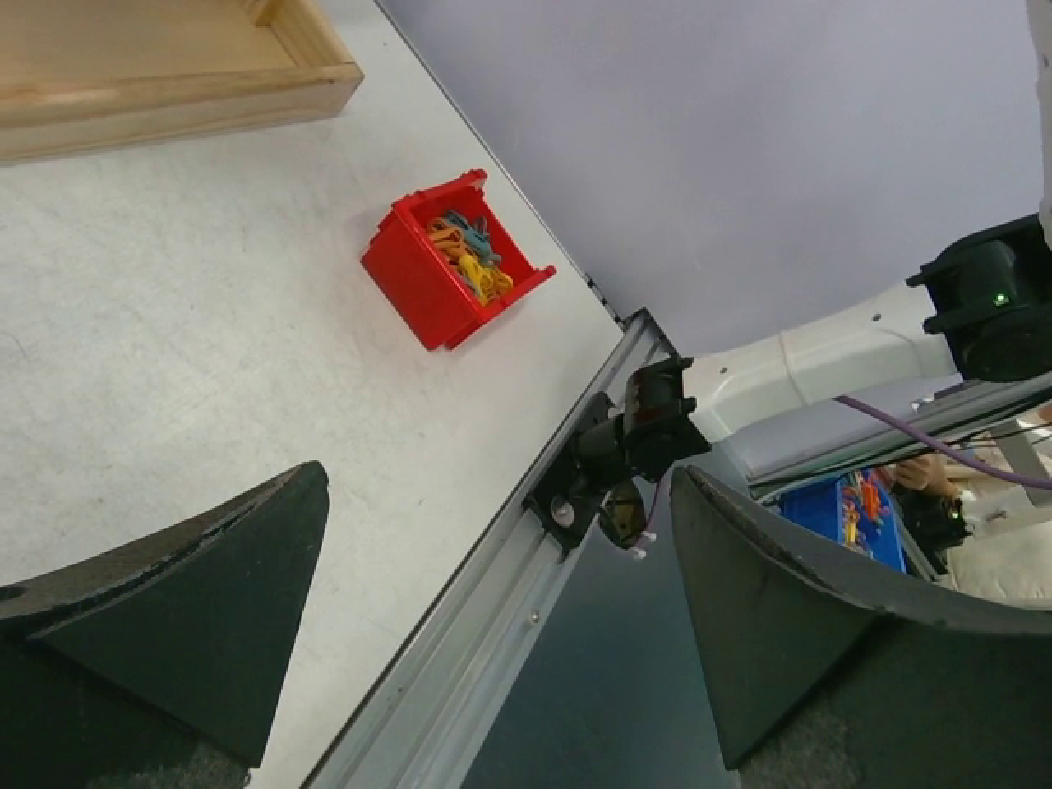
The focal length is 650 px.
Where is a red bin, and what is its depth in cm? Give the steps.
Pixel: (424, 288)
Endpoints: (407, 195), (495, 316)
Span in pixels = √((495 - 407)² + (316 - 195)²) = 150 px
Actual span ≈ 11.9 cm
Depth = focal length · actual span / span in pixels = 650 · 11.9 / 150 = 51.6 cm
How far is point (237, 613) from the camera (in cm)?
10.3
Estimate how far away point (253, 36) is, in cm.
57.4
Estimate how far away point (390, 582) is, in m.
0.454
